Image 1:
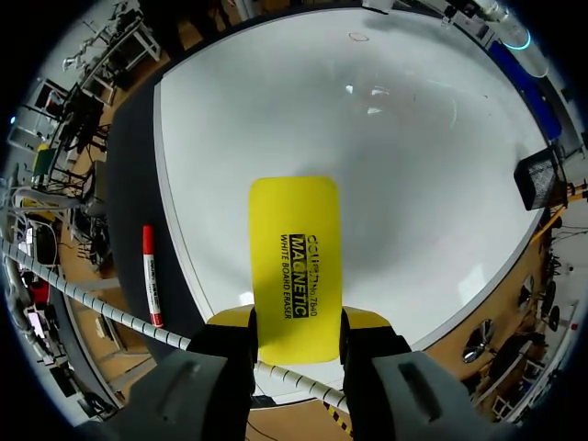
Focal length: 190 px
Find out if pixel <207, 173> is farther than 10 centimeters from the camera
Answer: yes
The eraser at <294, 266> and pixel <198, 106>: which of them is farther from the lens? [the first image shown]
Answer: pixel <198, 106>
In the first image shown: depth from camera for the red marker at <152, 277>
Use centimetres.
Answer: 19 centimeters
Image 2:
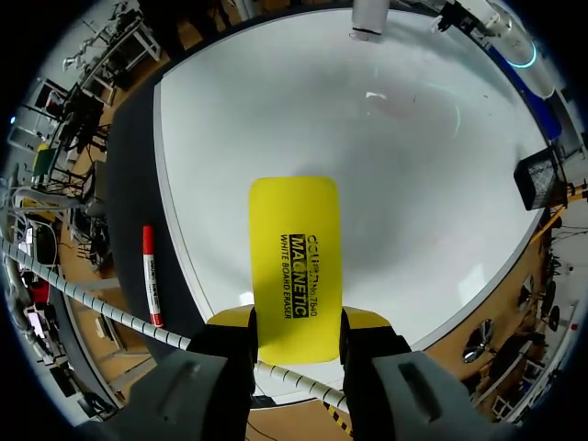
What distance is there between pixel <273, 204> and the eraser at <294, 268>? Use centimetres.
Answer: 3 centimeters
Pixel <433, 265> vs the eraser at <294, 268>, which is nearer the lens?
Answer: the eraser at <294, 268>
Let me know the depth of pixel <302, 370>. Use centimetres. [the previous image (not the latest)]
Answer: 17 centimeters
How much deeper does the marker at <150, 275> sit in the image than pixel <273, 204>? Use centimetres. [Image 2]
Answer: 9 centimeters
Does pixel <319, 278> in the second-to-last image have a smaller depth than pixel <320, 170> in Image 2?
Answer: yes
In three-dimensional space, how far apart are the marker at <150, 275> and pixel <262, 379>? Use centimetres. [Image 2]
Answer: 19 centimeters
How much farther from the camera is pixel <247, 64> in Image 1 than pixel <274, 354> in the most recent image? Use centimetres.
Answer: 12 centimeters
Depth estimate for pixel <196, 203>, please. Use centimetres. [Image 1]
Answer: 19 centimeters
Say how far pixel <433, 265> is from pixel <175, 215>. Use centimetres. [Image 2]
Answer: 29 centimeters
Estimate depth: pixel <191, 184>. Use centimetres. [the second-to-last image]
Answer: 20 centimeters
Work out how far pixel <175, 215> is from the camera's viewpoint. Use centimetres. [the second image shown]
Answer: 19 centimeters
